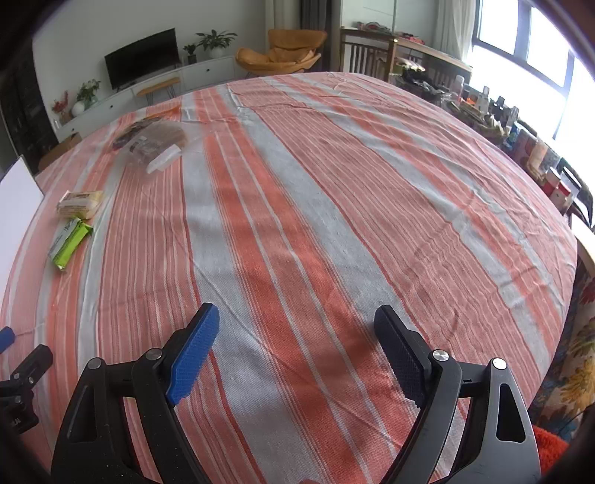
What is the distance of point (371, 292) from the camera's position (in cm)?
12.5

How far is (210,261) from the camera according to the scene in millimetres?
139

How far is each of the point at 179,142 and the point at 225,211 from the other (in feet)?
0.439

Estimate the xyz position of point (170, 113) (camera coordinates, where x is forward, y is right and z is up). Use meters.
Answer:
(0.320, -0.225, 0.243)

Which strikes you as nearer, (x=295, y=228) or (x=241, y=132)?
(x=295, y=228)

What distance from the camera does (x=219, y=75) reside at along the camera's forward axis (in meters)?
1.956

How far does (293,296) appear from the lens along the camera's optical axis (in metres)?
0.125

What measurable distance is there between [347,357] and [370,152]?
197 millimetres

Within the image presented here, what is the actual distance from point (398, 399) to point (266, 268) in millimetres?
106

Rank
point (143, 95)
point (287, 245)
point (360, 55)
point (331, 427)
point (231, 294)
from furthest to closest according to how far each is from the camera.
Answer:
point (143, 95) → point (360, 55) → point (287, 245) → point (231, 294) → point (331, 427)

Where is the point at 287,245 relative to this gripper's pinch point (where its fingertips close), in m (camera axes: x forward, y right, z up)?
(0.017, -0.006, 0.037)

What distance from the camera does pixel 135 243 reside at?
5.85 inches

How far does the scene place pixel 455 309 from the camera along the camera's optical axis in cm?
11.5

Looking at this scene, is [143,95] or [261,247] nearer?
[261,247]

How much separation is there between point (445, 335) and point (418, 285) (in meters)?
0.037

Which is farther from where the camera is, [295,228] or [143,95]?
[143,95]

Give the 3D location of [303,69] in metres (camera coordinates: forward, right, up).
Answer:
(1.401, 0.066, 1.391)

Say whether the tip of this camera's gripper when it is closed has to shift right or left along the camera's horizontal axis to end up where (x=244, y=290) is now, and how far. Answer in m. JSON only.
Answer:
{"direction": "left", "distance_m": 0.030}

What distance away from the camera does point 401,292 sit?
0.407 feet

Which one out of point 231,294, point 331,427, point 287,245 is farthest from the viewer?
point 287,245

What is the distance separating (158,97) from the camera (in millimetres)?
1809

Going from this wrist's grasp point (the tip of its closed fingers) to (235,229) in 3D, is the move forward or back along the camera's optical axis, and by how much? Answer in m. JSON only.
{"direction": "forward", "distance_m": 0.025}

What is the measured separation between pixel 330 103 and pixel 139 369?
39.1 centimetres

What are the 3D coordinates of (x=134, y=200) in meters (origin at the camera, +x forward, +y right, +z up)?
(0.181, -0.156, 0.046)

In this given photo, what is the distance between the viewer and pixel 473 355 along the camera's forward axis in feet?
0.314

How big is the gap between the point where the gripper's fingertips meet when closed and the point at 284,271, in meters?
0.024

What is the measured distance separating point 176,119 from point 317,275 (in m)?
0.349
